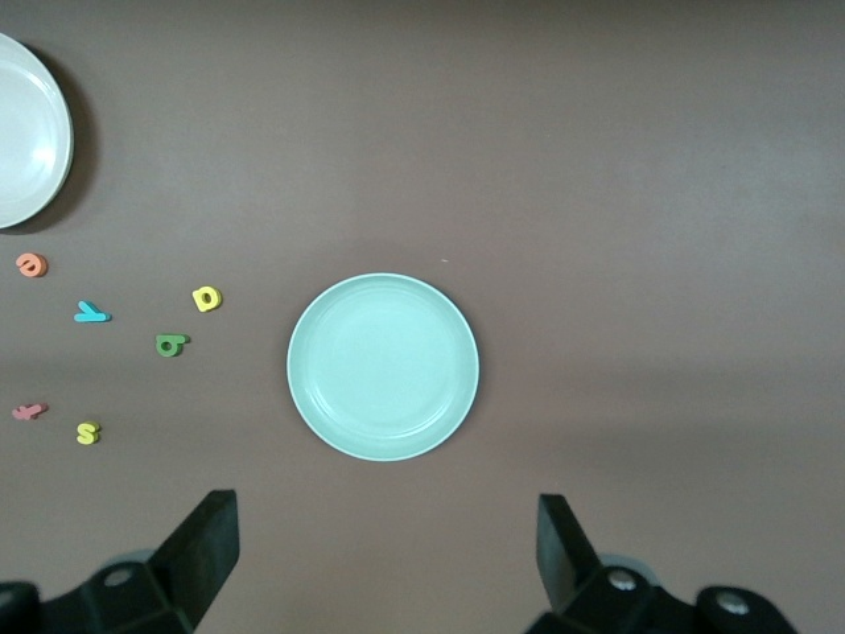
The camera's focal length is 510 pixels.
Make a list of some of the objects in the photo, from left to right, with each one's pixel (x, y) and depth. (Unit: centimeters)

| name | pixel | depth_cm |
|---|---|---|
| orange letter | [31, 264] | 54.8 |
| white plate | [36, 139] | 52.9 |
| yellow letter | [89, 431] | 56.5 |
| yellow letter | [206, 299] | 55.2 |
| turquoise plate | [382, 366] | 54.8 |

